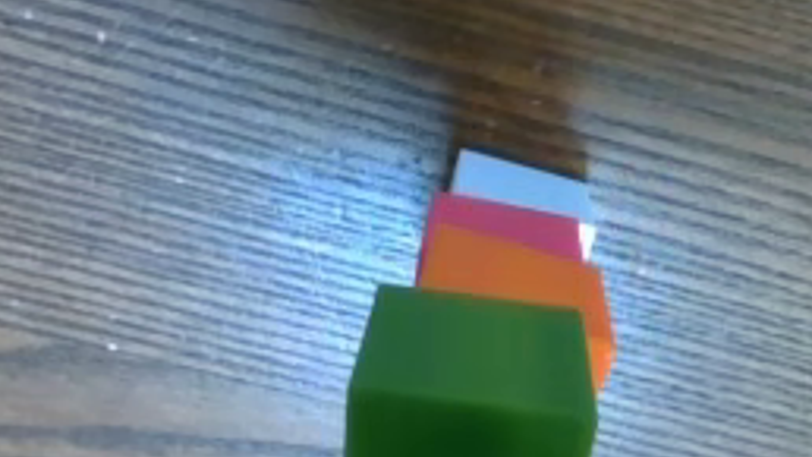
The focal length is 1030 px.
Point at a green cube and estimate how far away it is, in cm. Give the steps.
Pixel: (467, 398)
Edges: (352, 382), (591, 385)
Size in the image = √((591 − 352)² + (385 − 382)²) = 239 px
Physical size ≈ 2.6 cm
Depth = focal length × physical size ÷ size in the image = 1030 × 2.6 ÷ 239 = 11.2 cm
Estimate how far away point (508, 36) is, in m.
0.188
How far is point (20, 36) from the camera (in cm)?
19.1
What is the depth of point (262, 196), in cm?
20.2
